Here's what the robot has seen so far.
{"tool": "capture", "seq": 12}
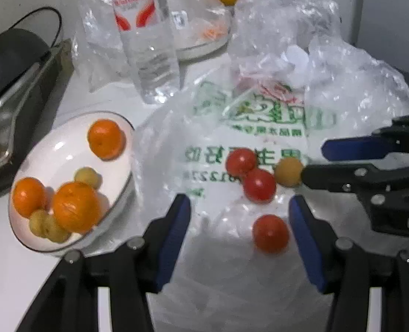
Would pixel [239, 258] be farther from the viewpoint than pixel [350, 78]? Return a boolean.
False
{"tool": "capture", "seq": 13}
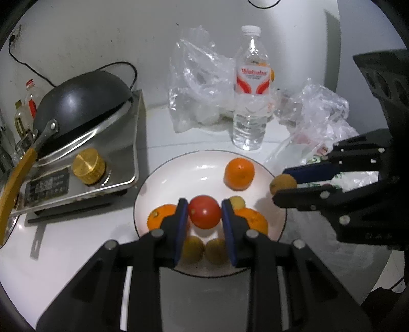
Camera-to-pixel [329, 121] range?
Around 25.0 cm
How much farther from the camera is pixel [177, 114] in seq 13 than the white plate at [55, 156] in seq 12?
8.2 cm
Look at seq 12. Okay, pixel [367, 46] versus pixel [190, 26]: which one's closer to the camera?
Pixel [190, 26]
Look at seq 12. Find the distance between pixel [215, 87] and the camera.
Around 25.2 cm
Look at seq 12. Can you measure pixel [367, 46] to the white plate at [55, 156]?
Around 74.5 cm
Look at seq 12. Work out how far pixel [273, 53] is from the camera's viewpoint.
Around 23.3 cm
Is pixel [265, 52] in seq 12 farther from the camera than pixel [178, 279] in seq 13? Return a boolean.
True
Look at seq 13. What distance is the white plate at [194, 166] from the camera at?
Around 23.3 cm
